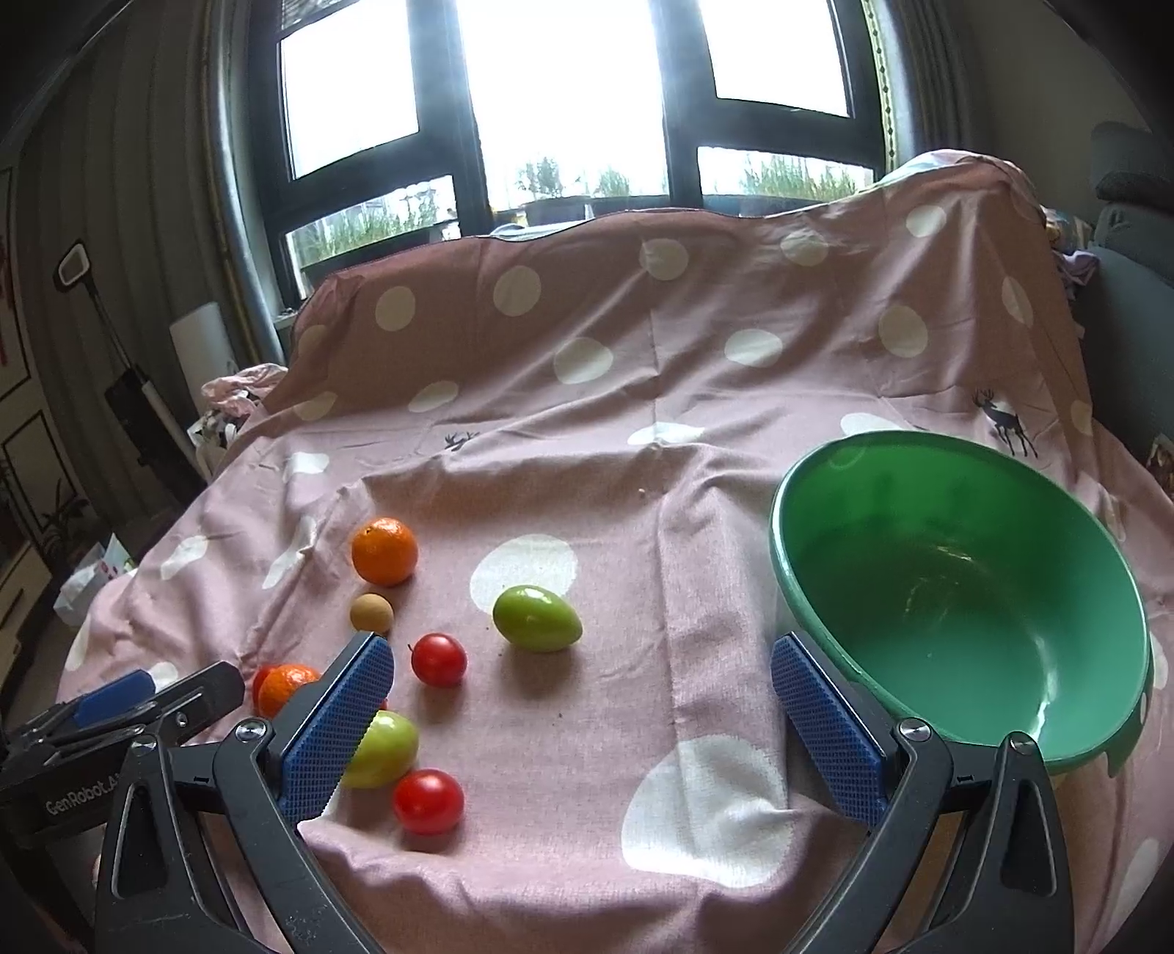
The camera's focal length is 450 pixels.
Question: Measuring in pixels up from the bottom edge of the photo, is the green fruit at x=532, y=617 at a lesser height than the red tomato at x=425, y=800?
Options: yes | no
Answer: no

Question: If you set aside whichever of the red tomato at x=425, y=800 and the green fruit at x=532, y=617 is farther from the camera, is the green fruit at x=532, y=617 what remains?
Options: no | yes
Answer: no

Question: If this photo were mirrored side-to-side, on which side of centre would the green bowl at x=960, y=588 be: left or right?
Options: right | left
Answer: left

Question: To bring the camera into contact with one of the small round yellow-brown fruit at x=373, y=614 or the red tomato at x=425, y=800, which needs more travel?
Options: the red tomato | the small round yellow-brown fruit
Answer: the small round yellow-brown fruit

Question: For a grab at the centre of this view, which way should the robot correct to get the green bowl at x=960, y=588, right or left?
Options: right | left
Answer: right

